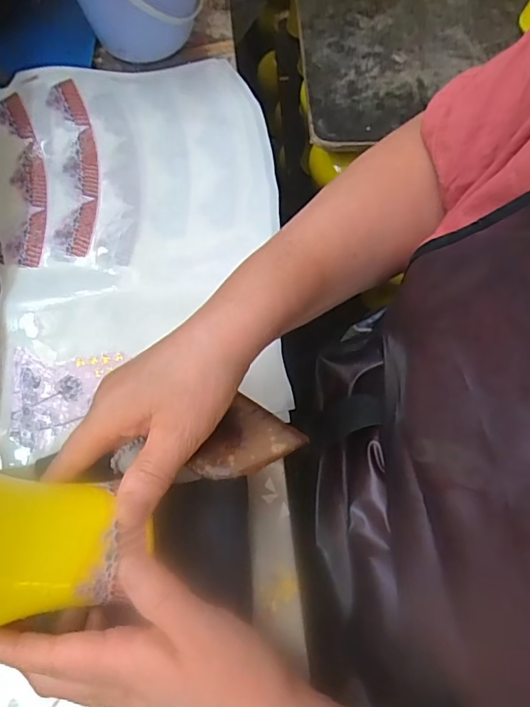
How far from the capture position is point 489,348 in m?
0.217

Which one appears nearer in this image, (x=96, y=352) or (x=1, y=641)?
(x=1, y=641)

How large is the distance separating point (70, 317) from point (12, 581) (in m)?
0.232

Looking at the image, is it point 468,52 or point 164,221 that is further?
point 468,52

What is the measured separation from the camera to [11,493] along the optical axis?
0.245 m

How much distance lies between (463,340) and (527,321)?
29 millimetres

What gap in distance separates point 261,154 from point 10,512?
38.8cm

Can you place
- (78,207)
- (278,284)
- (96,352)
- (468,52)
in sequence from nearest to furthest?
1. (278,284)
2. (96,352)
3. (78,207)
4. (468,52)

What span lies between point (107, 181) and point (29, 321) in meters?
0.161

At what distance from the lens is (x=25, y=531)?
0.236 meters

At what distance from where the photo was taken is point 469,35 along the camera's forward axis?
68.6 cm

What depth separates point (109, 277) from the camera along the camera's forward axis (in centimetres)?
41.8

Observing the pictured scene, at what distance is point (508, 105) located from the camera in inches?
10.39

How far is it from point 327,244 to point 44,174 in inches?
12.76

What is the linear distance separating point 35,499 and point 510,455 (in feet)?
0.759

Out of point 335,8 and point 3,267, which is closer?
point 3,267

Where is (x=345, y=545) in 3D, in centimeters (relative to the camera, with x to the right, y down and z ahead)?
(5.8, 14.1, 35.6)

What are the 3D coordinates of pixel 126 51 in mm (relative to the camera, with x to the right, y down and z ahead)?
(-152, -326, 518)

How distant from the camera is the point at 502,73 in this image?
0.902ft

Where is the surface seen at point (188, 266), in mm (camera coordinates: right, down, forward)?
(-70, -78, 429)

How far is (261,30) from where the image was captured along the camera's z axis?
1.141m

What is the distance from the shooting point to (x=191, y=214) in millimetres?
455

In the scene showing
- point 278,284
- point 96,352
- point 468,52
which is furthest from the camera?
point 468,52
